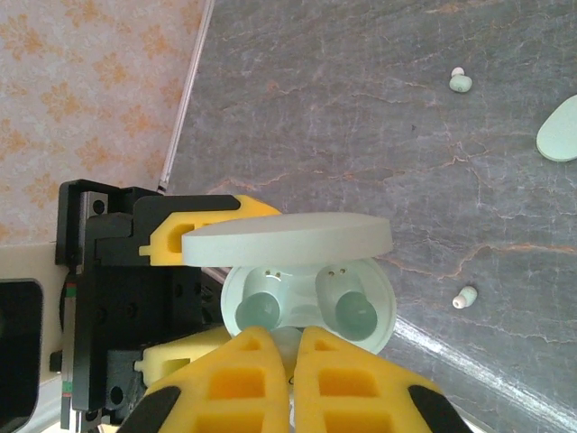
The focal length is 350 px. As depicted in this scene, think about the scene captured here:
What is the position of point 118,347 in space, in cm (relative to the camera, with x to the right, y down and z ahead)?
(-6.6, 5.1, 13.2)

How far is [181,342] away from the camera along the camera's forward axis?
0.418 ft

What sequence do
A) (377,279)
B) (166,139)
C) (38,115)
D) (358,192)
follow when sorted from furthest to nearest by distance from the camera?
(166,139) > (38,115) > (358,192) > (377,279)

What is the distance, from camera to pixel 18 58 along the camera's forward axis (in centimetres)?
47.8

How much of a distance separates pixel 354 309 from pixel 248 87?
48.1 cm

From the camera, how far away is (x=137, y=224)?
13.0 centimetres

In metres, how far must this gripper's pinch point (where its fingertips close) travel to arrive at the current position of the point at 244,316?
0.033

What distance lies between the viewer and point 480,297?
35.5 cm

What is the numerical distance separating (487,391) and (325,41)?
445 mm

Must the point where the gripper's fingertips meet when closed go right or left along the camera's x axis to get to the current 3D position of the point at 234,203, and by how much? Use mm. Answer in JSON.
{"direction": "left", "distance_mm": 22}

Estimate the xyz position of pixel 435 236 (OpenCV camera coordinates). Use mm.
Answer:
(155, 25, 379)

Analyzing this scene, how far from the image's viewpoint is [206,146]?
58.1cm

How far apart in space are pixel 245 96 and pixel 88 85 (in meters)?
0.256

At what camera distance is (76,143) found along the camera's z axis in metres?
0.574

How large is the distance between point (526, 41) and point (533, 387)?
1.082 feet

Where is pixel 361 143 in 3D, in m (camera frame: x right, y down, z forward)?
(0.085, -0.085, 0.428)

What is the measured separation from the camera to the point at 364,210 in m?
0.426

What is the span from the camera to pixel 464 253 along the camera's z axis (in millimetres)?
363

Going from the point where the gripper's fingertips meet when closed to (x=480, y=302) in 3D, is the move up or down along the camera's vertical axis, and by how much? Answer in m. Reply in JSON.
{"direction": "down", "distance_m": 0.055}

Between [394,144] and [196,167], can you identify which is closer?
[394,144]

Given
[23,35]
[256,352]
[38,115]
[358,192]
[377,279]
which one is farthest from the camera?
[38,115]

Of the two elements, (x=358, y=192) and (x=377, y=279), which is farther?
(x=358, y=192)

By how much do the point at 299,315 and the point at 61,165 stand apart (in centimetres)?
60.1

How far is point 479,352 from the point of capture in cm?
35.4

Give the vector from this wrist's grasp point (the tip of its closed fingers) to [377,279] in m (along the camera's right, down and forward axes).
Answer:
(0.027, -0.014, 0.019)

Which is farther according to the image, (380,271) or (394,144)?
(394,144)

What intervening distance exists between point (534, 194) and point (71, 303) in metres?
0.374
